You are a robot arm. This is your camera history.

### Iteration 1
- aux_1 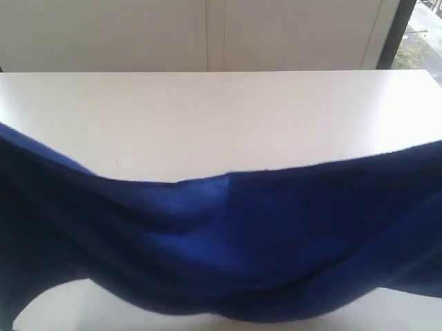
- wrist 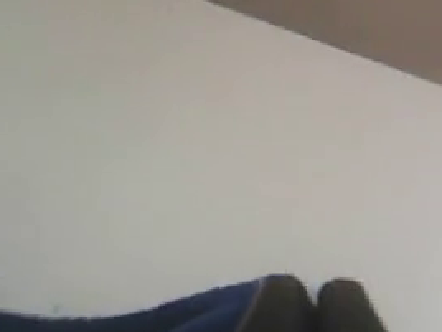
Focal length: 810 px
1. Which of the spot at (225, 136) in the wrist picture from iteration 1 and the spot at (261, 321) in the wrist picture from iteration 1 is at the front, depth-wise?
Going with the spot at (261, 321) in the wrist picture from iteration 1.
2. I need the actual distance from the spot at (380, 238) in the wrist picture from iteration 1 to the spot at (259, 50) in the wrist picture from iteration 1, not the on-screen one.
Somewhere around 9.8 inches.

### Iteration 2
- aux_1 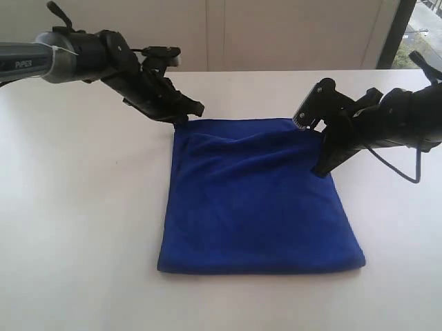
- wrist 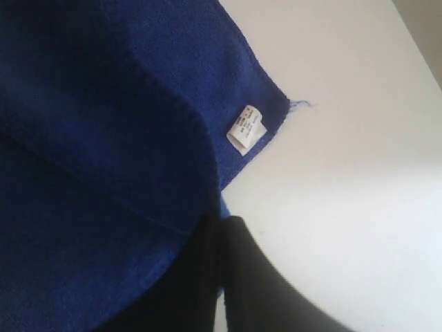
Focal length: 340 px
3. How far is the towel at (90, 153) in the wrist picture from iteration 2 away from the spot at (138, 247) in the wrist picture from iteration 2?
Estimated: 1.8 inches.
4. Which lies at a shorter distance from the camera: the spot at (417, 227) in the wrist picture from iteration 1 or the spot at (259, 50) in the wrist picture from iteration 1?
The nearer one is the spot at (417, 227) in the wrist picture from iteration 1.
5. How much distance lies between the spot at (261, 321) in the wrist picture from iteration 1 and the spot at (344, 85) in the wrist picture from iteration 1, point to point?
Straight line: 27.2 inches.
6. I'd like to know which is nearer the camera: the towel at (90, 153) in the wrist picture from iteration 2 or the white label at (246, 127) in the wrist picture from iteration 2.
It looks like the towel is nearer.
